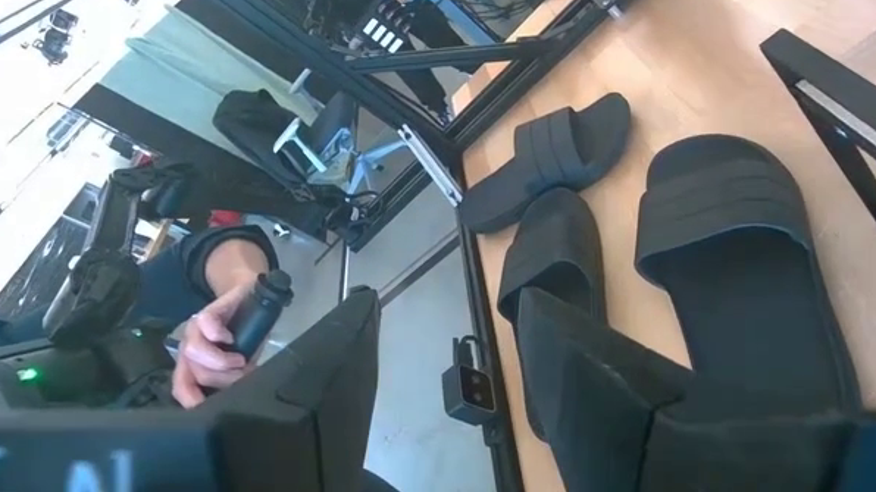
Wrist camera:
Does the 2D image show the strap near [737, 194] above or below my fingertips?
above
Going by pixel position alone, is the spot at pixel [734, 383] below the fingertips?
yes
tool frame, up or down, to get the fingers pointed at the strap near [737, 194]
down
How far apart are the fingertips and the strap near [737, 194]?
31.1 cm
